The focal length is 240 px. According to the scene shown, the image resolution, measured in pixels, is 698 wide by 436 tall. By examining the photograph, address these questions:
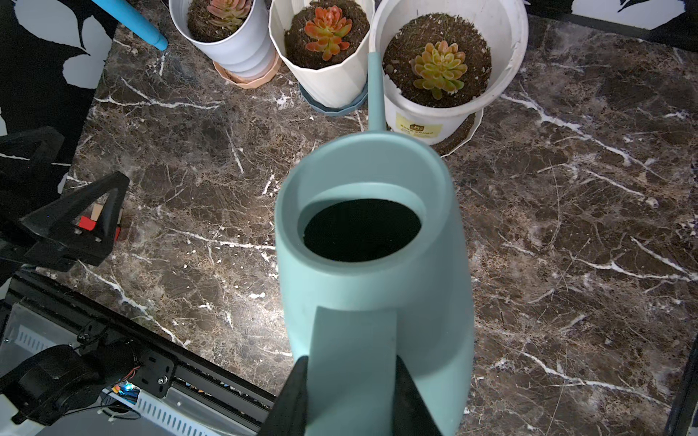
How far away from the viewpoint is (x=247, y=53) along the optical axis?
1.207 feet

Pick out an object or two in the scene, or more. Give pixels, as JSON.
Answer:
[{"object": "pale teal plastic watering can", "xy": [377, 295]}]

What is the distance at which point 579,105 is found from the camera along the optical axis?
0.380 meters

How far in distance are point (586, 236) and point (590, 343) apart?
0.149m

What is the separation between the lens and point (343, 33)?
0.337m

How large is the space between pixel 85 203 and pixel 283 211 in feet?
0.824

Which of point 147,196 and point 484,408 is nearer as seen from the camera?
point 484,408

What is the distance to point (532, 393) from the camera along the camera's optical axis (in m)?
0.370

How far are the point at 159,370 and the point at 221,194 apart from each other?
31.7cm

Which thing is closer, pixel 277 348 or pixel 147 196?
pixel 277 348

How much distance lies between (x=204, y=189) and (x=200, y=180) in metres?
0.018

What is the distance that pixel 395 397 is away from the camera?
0.069 meters

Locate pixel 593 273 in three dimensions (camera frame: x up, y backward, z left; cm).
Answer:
(-6.9, -36.7, -37.3)

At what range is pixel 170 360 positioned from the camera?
0.442 metres

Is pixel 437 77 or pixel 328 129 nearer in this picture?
pixel 437 77

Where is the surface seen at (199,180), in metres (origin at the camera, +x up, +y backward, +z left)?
(0.078, -0.461, 0.276)

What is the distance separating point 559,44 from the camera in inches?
15.26

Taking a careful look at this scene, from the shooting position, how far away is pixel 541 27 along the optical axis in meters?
0.392
